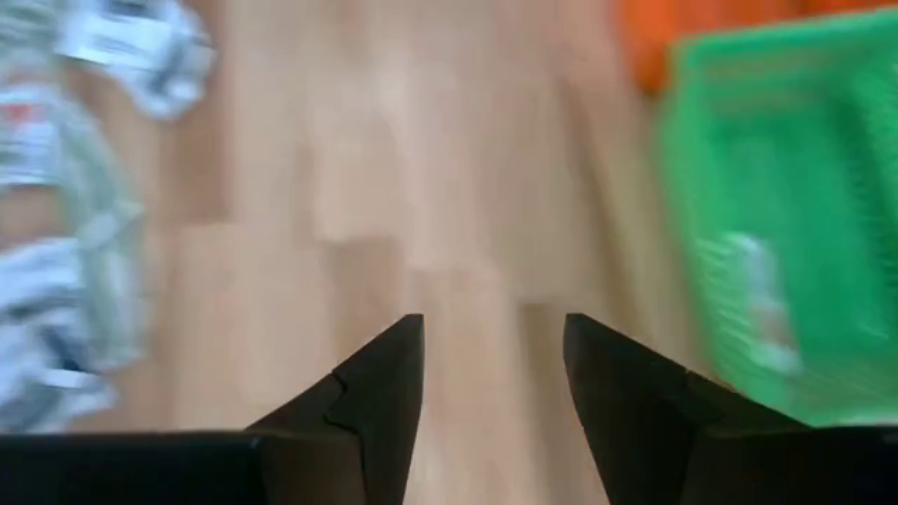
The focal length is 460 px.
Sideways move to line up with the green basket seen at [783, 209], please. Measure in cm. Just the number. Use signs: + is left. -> -15.1
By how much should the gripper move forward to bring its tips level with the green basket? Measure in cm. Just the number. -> 12.1
